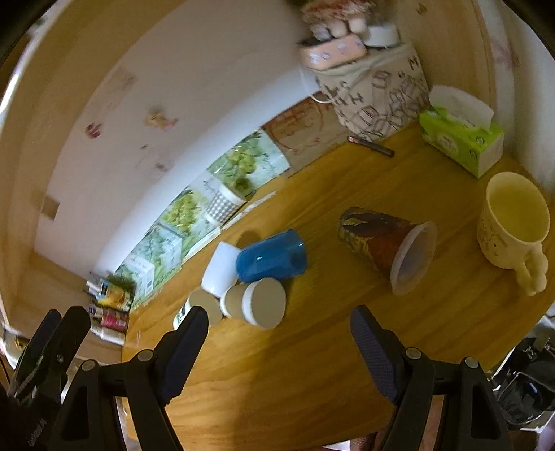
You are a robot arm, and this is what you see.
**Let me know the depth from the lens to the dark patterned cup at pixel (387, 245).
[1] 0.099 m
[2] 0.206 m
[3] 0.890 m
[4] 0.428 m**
[2]

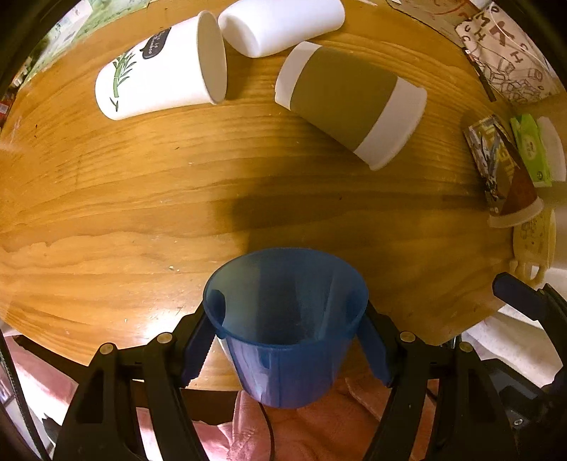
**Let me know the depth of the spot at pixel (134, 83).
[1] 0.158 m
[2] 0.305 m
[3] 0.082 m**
[3]

